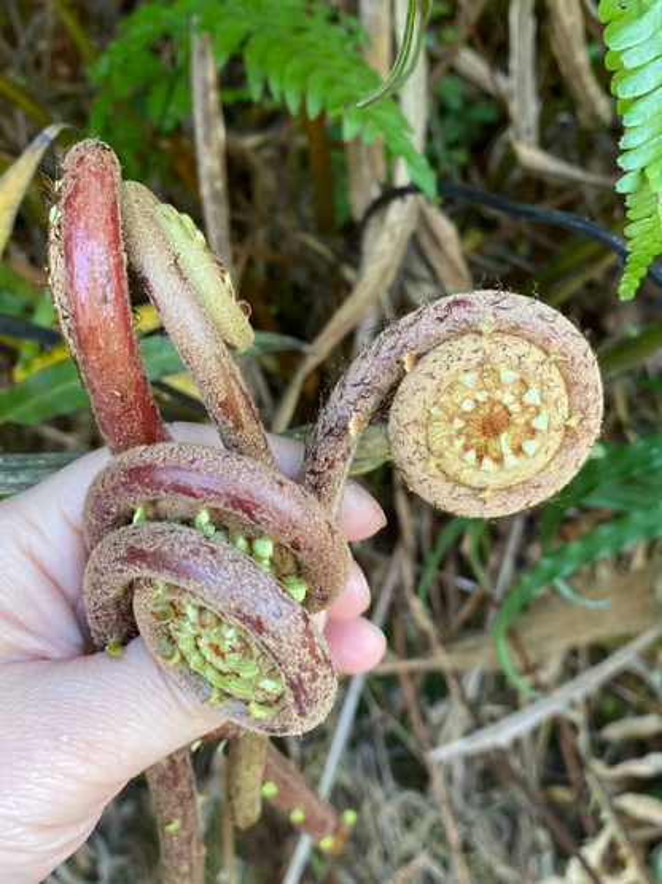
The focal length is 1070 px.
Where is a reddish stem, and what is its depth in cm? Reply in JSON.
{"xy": [101, 298], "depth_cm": 23.2}
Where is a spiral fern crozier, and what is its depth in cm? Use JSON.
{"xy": [470, 403], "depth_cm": 24.2}
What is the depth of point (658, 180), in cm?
22.8
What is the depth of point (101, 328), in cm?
23.5
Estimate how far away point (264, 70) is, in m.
0.33
